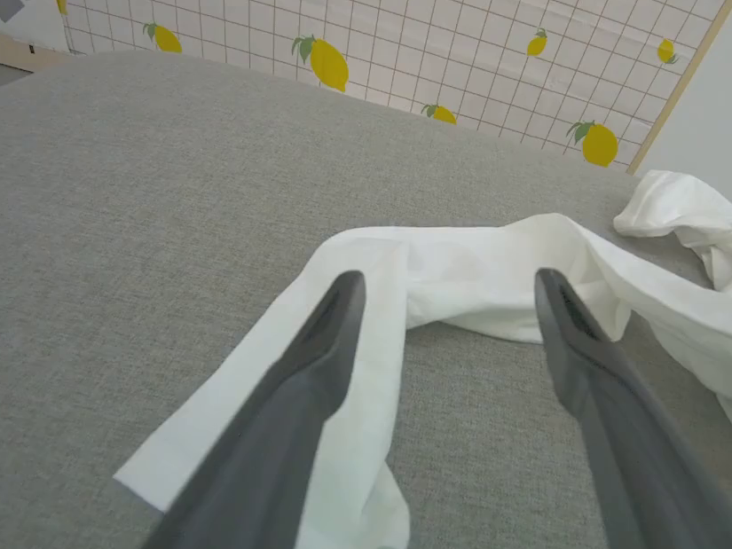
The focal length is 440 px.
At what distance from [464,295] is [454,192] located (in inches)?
4.89

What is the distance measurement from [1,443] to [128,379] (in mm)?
40

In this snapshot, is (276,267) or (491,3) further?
(491,3)

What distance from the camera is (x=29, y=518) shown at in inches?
5.65

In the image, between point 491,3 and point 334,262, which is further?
point 491,3

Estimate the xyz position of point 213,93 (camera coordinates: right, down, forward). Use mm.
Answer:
(-121, -145, 359)

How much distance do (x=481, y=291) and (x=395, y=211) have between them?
9.2cm

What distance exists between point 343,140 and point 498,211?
0.128 meters

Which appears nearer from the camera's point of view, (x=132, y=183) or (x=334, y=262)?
(x=334, y=262)

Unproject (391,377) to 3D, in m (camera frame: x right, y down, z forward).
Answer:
(0.010, 0.038, 0.166)

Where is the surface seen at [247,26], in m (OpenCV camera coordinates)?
(-0.233, -0.494, 0.872)

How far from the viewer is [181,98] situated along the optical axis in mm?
345

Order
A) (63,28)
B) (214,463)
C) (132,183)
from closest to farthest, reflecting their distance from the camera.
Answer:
(214,463), (132,183), (63,28)

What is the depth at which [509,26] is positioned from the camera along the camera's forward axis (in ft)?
2.448

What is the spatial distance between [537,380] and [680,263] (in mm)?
166

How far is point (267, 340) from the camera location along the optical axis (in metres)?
0.189

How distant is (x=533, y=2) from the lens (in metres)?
0.712

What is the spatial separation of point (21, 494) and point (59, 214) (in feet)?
0.452

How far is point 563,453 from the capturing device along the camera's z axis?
16.9cm

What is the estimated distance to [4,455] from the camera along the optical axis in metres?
0.155

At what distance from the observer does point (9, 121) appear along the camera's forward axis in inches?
11.78

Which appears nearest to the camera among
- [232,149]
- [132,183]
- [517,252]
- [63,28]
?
[517,252]

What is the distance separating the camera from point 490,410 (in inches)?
7.05
